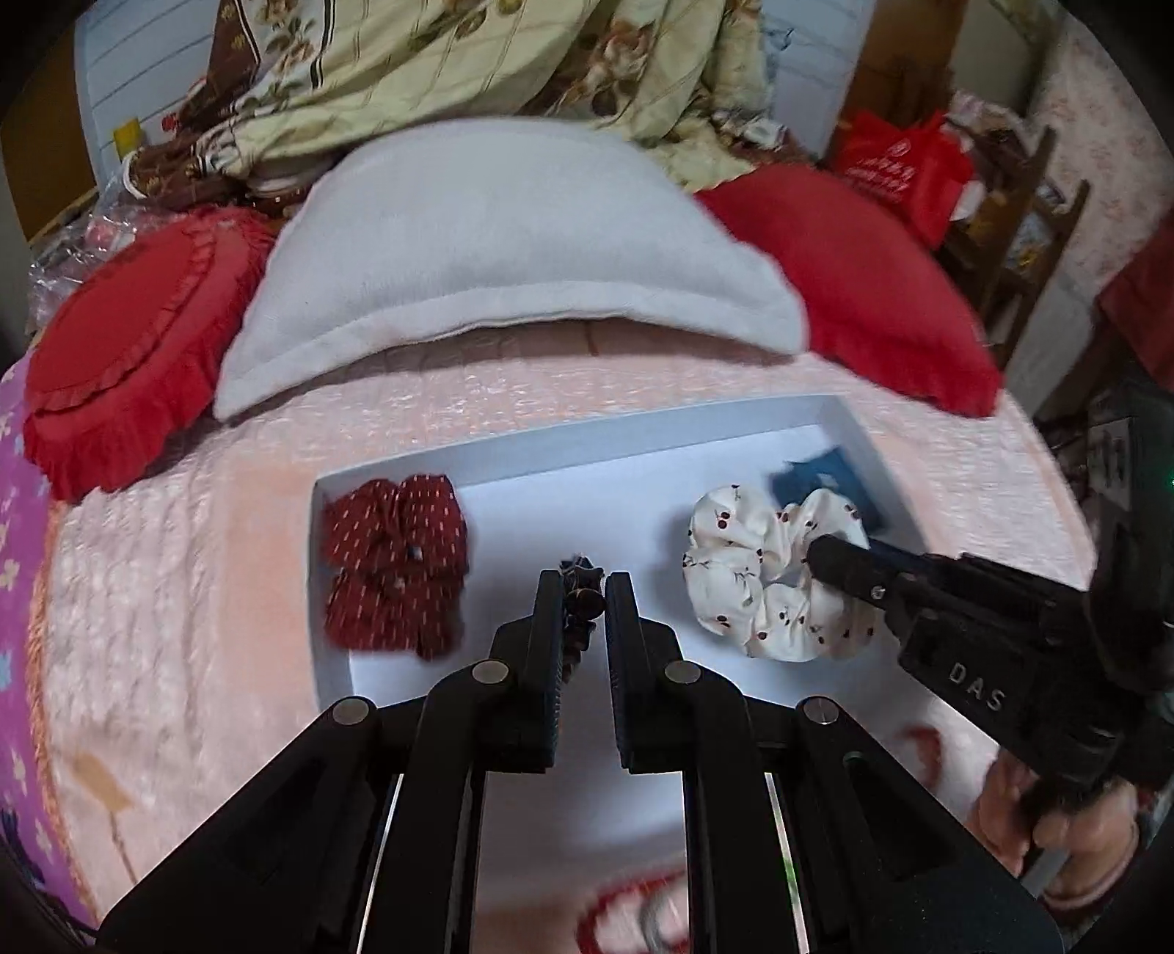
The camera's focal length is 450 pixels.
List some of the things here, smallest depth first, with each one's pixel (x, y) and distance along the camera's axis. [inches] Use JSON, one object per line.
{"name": "dark red scrunchie", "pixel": [399, 552], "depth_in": 7.5}
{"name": "white pillow", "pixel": [427, 232], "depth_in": 9.2}
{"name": "dark blue packet", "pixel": [831, 470], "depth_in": 9.7}
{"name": "white shallow box", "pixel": [621, 492], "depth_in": 9.9}
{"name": "red pillow", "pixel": [880, 306], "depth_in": 13.1}

